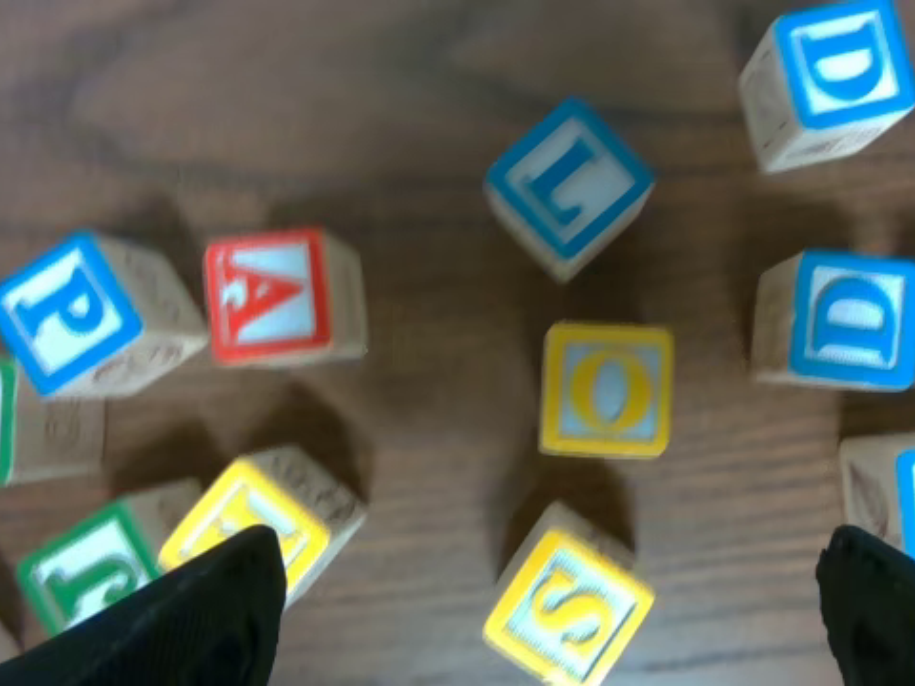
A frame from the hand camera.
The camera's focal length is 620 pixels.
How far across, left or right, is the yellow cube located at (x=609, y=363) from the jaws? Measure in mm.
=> 15 mm right
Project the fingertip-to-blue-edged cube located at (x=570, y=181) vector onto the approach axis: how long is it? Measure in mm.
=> 80 mm
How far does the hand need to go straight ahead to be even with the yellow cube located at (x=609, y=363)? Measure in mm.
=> 57 mm
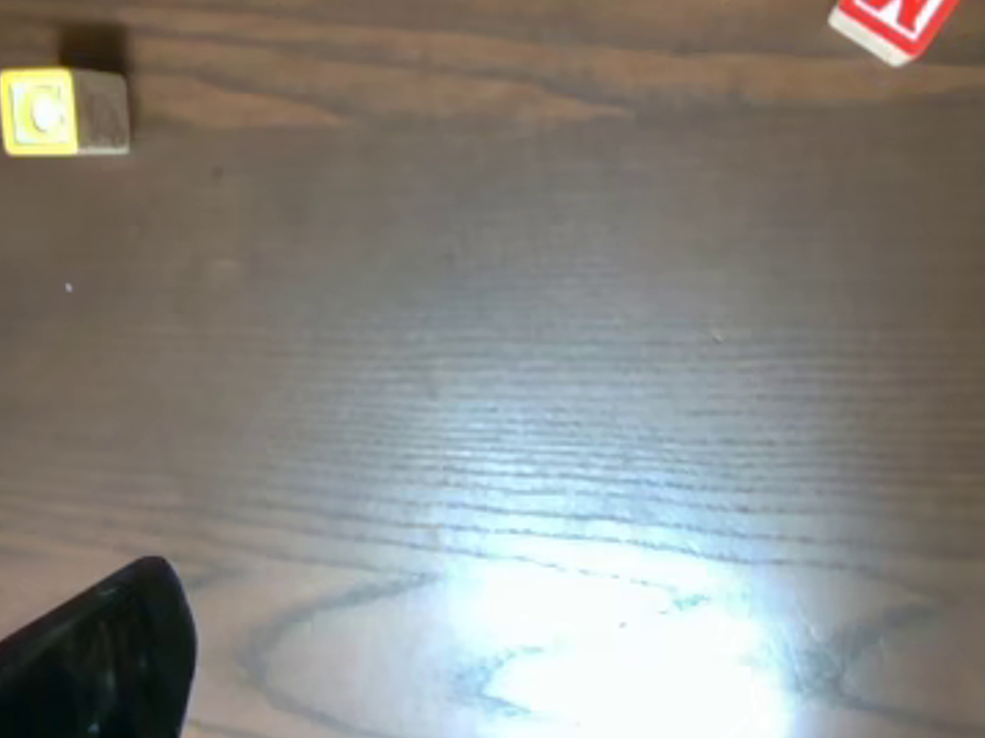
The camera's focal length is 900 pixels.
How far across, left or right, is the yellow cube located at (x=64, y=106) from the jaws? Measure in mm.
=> 196 mm left
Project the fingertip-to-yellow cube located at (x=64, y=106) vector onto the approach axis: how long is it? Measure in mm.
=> 240 mm
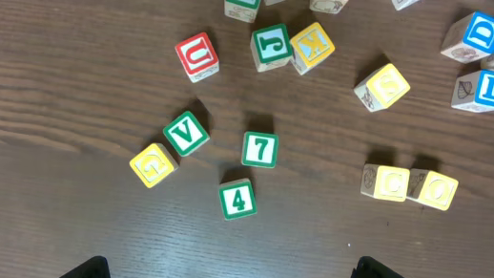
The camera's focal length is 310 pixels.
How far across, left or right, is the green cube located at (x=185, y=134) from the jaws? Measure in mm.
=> 38 mm left
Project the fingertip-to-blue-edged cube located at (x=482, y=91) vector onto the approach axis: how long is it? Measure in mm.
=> 207 mm
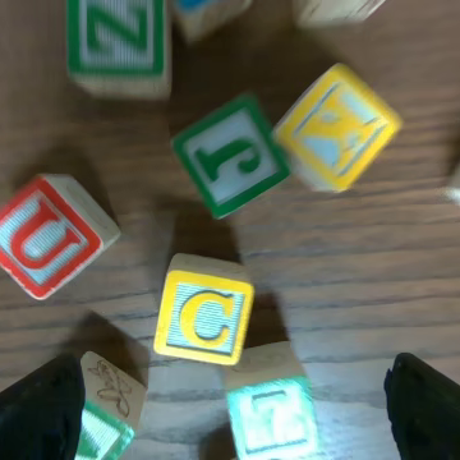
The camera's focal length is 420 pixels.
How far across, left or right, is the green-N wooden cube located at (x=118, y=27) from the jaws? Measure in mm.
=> 34 mm left
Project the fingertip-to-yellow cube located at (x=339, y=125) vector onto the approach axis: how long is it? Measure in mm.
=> 66 mm
